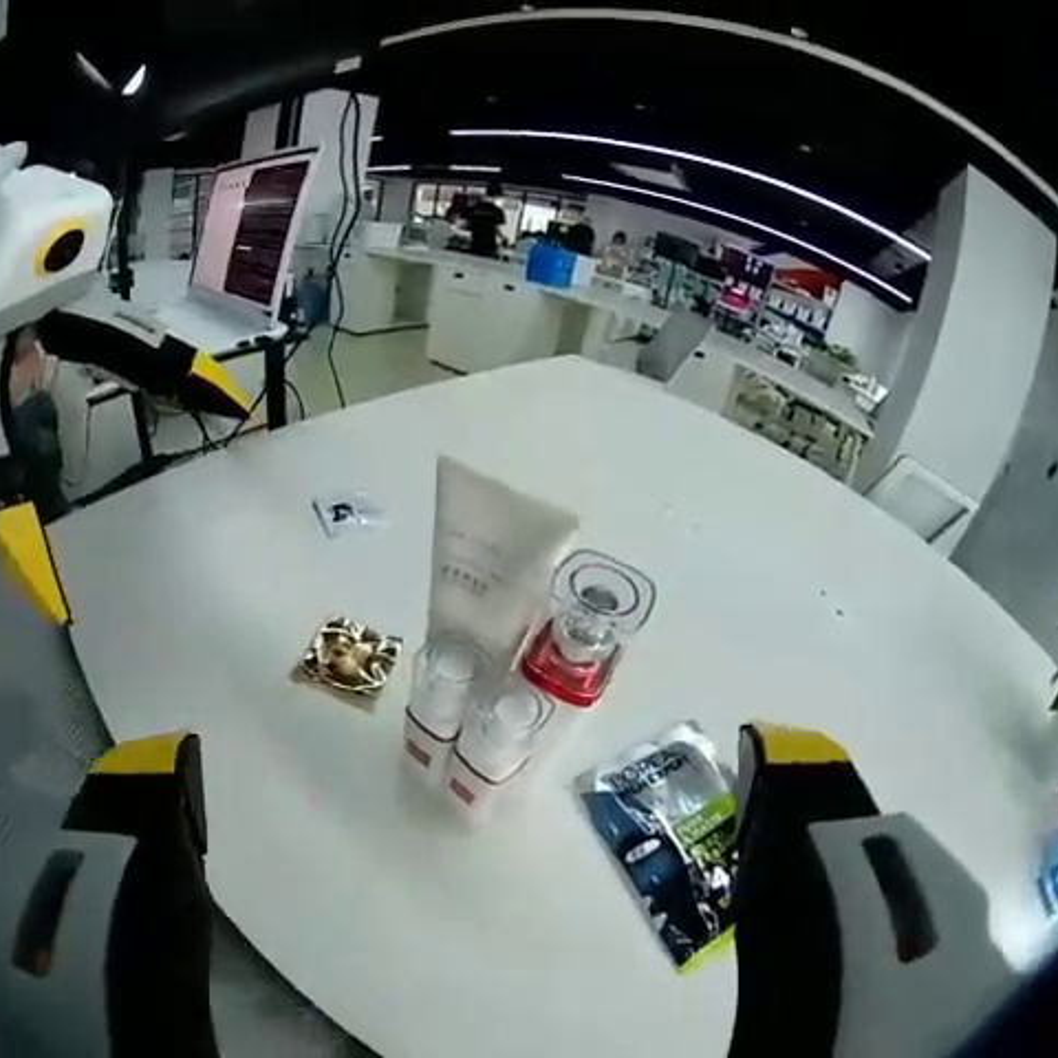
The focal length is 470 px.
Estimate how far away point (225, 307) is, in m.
0.536
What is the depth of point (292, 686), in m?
0.284
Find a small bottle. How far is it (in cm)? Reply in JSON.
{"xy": [452, 662], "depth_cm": 18.2}
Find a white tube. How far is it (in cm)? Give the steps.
Location: (501, 545)
Endpoints: (432, 544), (544, 595)
Span in pixels = sqrt((544 - 432)**2 + (595 - 544)**2) = 123 px
True span ~ 5.0 cm
Depth = focal length * true span / span in pixels = 470 * 5.0 / 123 = 19.1 cm
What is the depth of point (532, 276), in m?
2.492
